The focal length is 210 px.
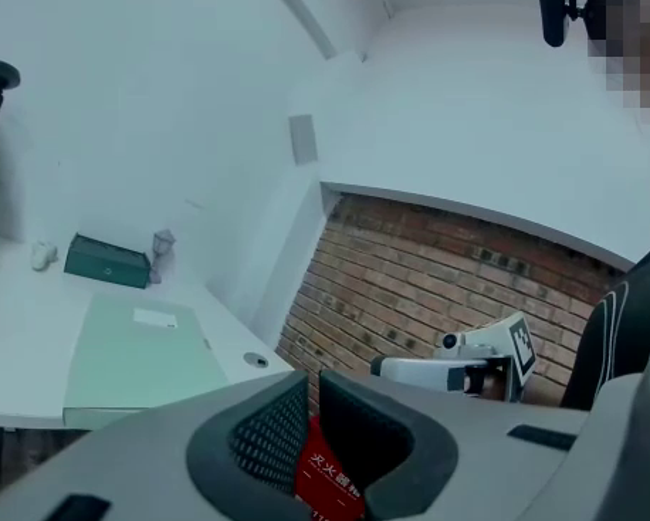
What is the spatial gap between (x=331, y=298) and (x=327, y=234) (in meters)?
0.32

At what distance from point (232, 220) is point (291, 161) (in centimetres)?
42.1

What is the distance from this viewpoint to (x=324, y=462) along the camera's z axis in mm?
570

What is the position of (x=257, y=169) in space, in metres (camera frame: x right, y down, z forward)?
(-0.289, -0.400, 0.869)

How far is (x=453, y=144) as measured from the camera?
700mm

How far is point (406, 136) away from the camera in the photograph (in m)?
0.81

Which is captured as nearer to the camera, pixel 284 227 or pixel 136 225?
pixel 136 225

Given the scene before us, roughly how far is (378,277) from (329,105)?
2.778ft

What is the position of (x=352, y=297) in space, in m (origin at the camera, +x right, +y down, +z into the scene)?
(0.120, 0.159, 0.915)

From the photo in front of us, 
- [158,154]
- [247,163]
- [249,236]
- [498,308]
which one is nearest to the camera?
[158,154]

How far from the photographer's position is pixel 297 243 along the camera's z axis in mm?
989

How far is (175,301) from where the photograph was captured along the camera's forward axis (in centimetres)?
56.6

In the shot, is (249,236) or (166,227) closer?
(166,227)

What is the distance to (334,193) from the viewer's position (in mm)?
1069

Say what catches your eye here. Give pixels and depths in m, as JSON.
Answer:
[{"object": "folder", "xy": [139, 347], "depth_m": 0.285}]

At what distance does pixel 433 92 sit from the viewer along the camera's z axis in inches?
30.87

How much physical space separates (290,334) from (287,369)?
51.3cm

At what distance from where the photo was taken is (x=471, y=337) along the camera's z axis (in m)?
0.21
